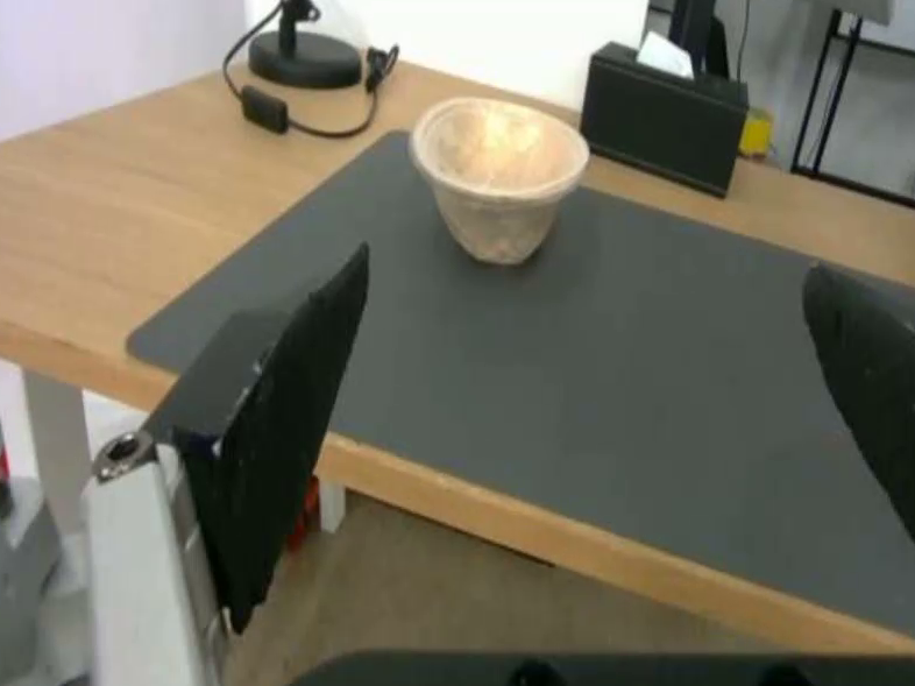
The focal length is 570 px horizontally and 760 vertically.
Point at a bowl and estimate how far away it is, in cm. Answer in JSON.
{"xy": [501, 162], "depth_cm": 55.2}
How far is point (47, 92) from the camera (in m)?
0.860
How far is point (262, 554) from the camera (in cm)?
9.5
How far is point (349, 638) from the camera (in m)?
1.065
